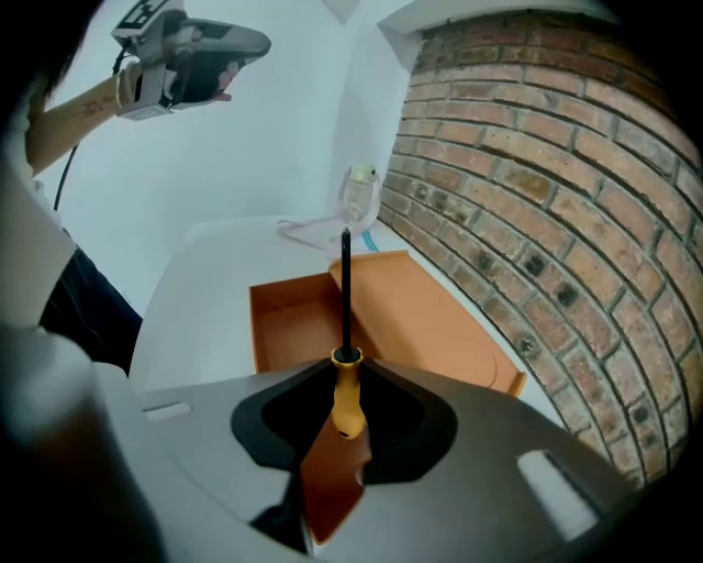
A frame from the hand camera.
Which of the two, point (475, 212) or point (381, 200), is further from the camera?
Point (381, 200)
How far does the camera sit from point (244, 230) in cm?
37.8 centimetres
Please verify whether the lens is less than 8 centimetres from the yellow-handled screwdriver.
Nope
Give the pixel coordinates of the counter.
(209, 298)
is there an open orange box here
Yep
